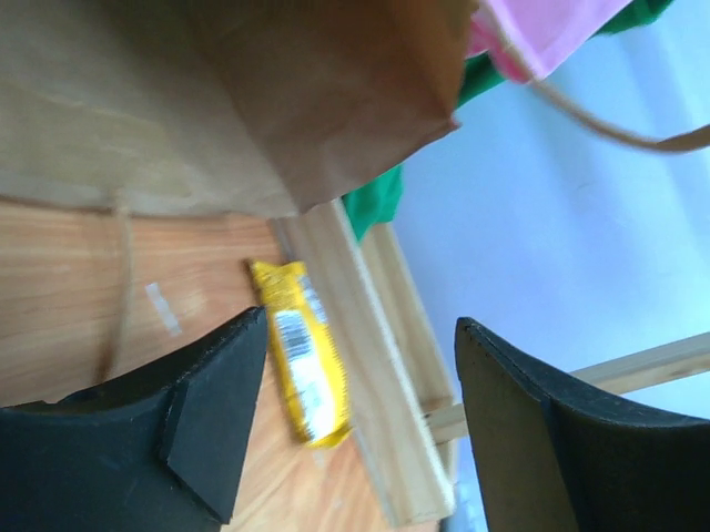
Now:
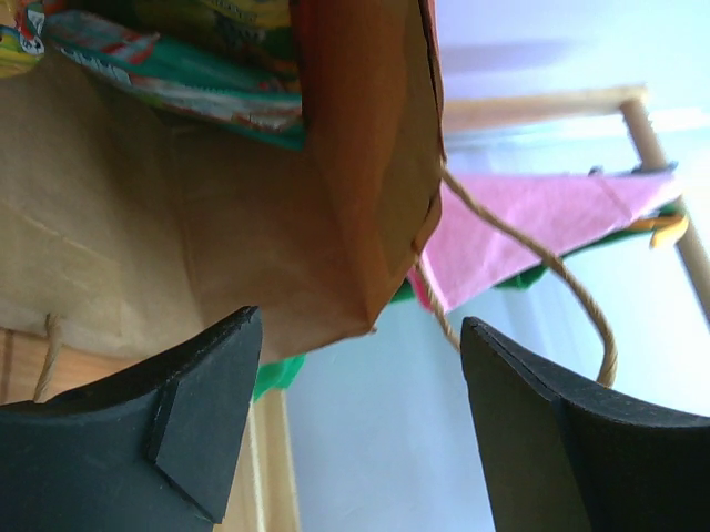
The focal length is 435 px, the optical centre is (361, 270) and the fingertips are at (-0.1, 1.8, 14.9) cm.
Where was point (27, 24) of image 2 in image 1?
out of view
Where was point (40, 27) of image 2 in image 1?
out of view
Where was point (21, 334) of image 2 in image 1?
[86, 210]
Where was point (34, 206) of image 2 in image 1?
[44, 80]
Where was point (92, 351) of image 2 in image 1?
[165, 215]
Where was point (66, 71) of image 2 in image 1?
out of view
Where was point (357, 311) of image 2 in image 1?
[432, 109]
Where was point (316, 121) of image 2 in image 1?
out of view
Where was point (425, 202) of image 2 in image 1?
out of view
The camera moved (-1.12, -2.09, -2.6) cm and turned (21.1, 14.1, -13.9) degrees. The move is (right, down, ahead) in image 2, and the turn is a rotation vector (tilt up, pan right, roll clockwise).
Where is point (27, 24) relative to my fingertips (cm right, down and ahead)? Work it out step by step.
Same point in image 1: out of view, so can't triangulate
Estimated depth ≈ 15.4 cm
Right of the camera ≈ -12.0 cm
Down from the camera ≈ -8.8 cm
Offset = (right, down, depth) - fingertips = (-12.0, -8.8, 15.4) - (-0.1, 1.8, 14.9) = (-11.9, -10.6, 0.5) cm
Would the fingertips close on that exact spot? no
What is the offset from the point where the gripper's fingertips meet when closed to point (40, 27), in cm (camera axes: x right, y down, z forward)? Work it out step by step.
Same point in image 1: out of view, so can't triangulate
Estimated depth ≈ 16.2 cm
Right of the camera ≈ -12.1 cm
Down from the camera ≈ -9.2 cm
Offset = (right, down, depth) - fingertips = (-12.1, -9.2, 16.2) - (-0.1, 1.8, 14.9) = (-12.0, -11.0, 1.3) cm
Would the fingertips close on that exact spot? no
